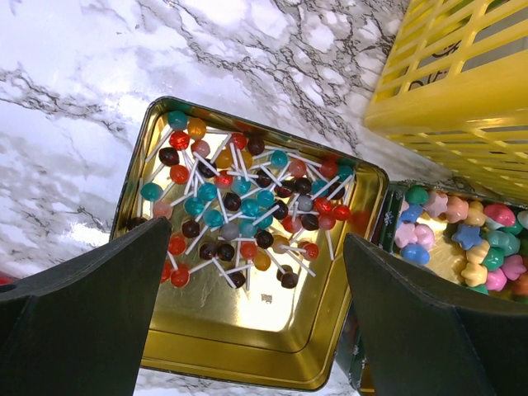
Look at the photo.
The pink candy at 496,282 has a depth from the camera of 12 inches.
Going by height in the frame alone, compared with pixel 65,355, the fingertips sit higher.
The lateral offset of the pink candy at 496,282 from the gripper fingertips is 9 inches to the right.
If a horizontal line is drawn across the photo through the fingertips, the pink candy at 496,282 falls below it.
